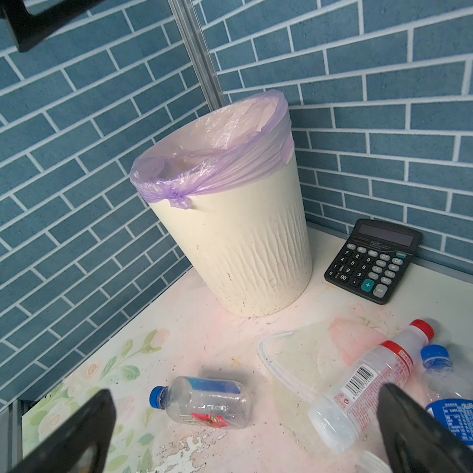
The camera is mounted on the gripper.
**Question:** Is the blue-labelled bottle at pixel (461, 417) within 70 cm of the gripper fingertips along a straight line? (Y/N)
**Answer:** Y

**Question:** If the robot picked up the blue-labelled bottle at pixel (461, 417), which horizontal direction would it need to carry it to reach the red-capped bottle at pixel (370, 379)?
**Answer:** left

